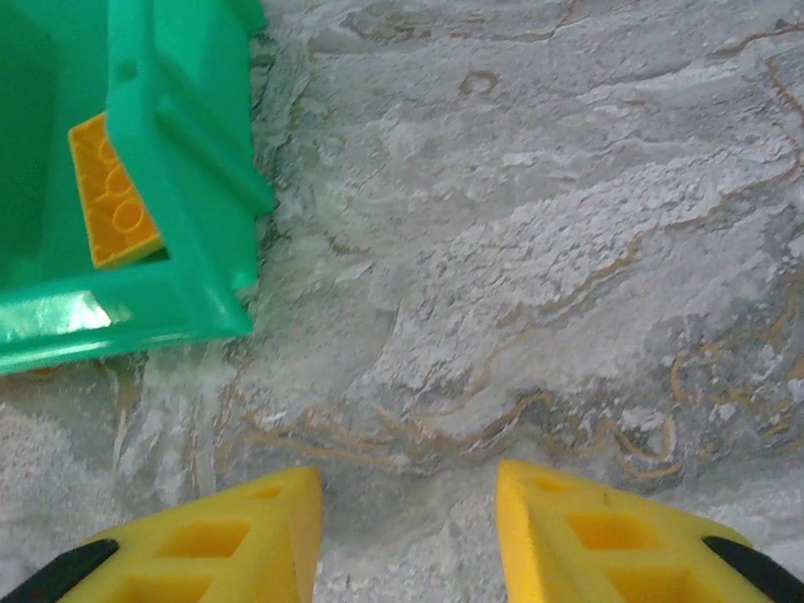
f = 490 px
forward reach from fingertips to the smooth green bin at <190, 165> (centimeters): 7.5
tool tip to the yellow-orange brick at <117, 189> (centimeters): 16.2
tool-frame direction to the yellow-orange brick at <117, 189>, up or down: up
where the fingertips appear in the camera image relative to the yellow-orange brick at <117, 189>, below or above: below
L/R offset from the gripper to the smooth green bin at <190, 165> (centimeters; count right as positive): -6.2
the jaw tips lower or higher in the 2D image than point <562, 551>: higher
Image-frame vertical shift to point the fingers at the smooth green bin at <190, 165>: up
